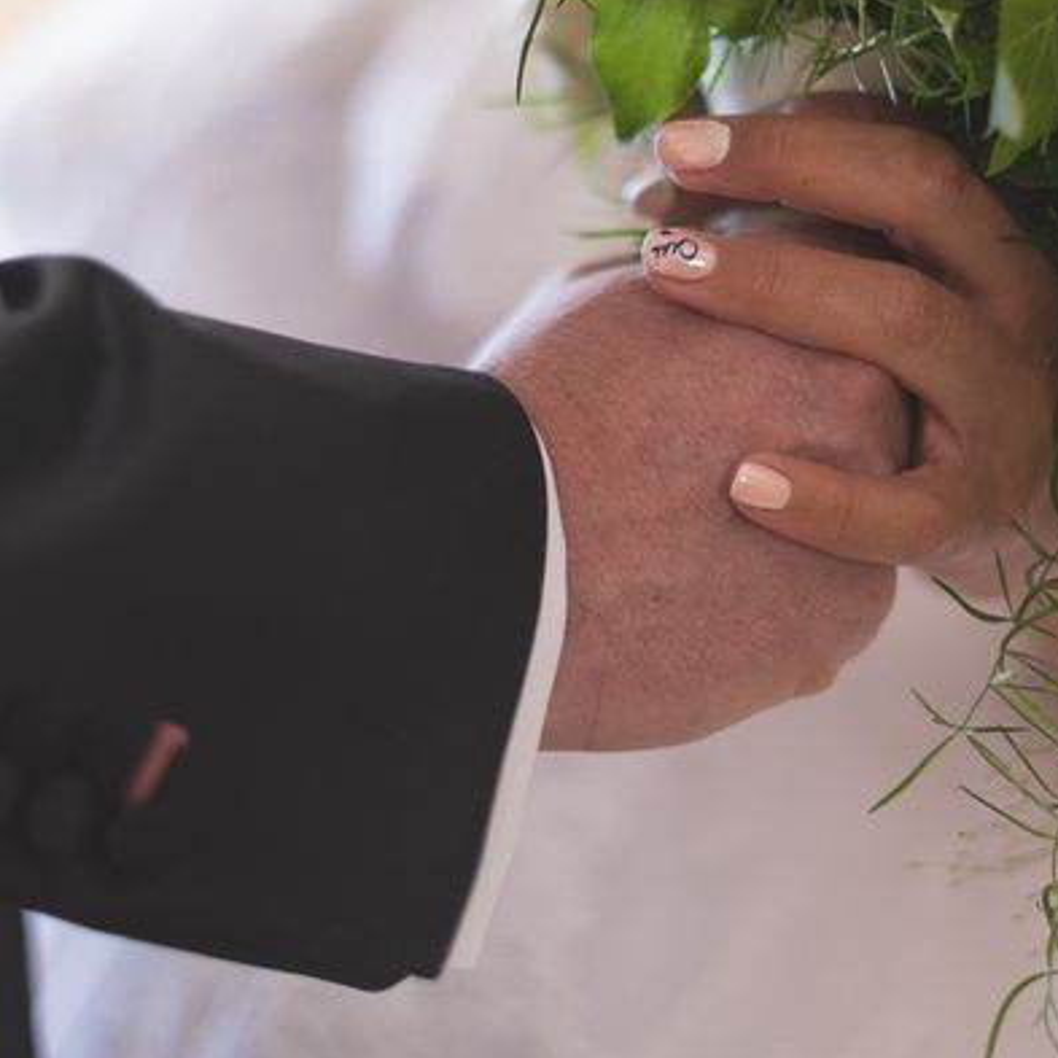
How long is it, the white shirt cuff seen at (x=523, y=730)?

It measures roughly 0.113 m.

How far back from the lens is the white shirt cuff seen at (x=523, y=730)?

0.664 m.

